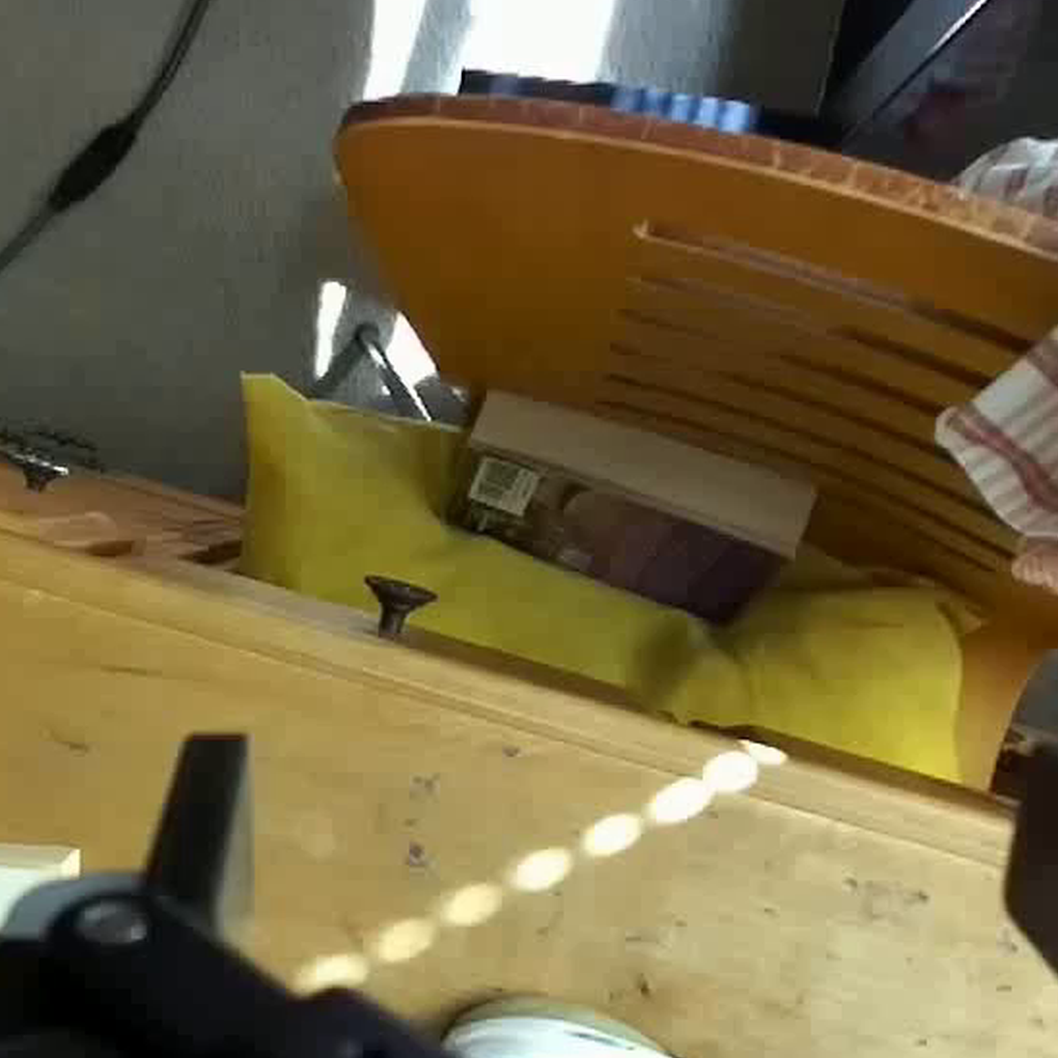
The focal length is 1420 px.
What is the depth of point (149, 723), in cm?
50.3
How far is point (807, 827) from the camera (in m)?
0.484
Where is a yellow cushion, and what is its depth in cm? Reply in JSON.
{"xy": [823, 668], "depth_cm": 70.6}
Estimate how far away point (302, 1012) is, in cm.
9.6
